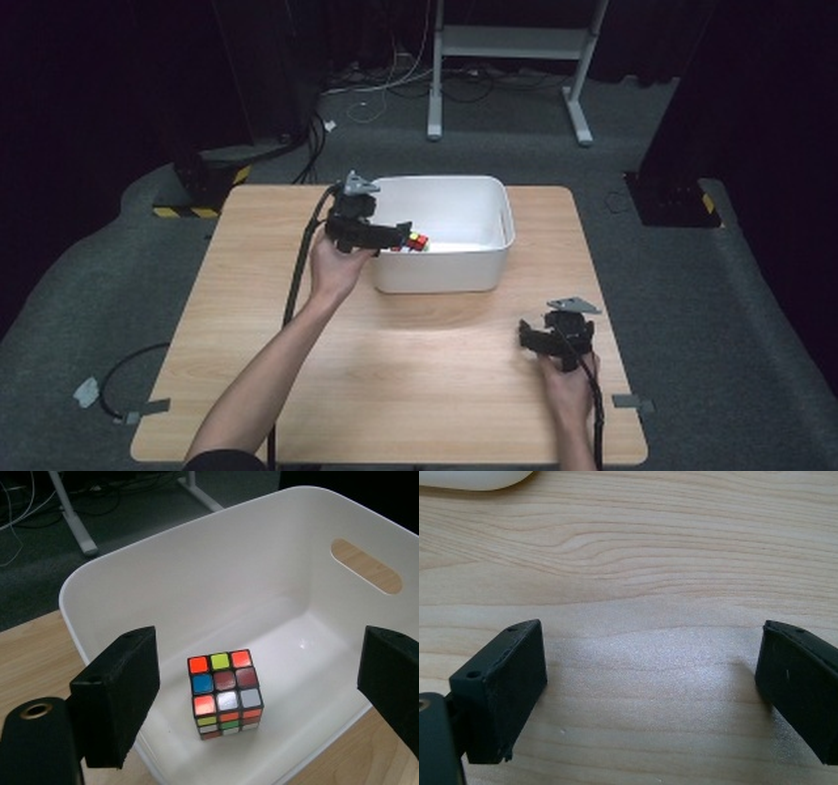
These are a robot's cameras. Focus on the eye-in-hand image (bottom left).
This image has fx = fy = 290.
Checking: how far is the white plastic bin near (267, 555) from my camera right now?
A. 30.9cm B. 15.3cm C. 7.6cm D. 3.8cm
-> A
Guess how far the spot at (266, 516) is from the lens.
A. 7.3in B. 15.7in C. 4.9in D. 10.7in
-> D
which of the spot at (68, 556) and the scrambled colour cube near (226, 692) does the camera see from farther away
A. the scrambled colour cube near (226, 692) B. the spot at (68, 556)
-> B
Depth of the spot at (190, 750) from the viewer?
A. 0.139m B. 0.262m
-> B
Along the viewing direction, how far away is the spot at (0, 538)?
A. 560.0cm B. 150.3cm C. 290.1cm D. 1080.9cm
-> B
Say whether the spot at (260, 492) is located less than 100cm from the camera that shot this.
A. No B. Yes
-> A
